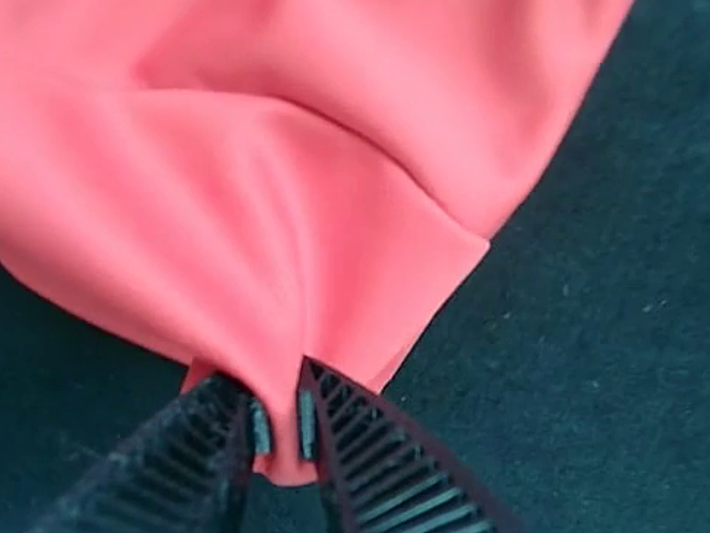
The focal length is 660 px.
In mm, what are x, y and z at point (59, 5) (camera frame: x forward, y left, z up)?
(144, 65, 58)

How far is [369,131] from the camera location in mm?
155

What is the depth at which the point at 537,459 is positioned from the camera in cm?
20.2

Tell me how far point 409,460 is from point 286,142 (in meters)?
0.081

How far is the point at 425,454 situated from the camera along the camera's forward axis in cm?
10.1

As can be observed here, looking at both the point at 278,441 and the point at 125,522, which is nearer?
the point at 125,522

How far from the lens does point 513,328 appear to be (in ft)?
0.617

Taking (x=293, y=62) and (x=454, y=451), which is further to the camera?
(x=454, y=451)

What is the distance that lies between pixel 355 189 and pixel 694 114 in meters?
0.089

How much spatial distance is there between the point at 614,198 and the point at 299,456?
0.109 m

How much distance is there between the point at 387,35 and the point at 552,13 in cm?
3.7

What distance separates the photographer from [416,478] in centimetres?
9.7

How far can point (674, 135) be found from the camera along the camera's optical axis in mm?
175

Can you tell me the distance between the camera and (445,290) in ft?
0.548

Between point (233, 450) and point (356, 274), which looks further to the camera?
point (356, 274)

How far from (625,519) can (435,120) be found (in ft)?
0.460

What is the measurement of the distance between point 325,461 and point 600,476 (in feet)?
0.433

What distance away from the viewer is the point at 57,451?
0.624ft

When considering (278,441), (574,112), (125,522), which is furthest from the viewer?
(574,112)

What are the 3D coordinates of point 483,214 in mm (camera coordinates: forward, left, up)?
(164, -31, 13)

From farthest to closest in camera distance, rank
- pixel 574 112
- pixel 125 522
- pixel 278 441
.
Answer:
pixel 574 112 > pixel 278 441 > pixel 125 522

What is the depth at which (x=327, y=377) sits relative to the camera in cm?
12.5

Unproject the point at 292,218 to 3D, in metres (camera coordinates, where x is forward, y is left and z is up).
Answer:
(0.149, 0.014, 0.011)
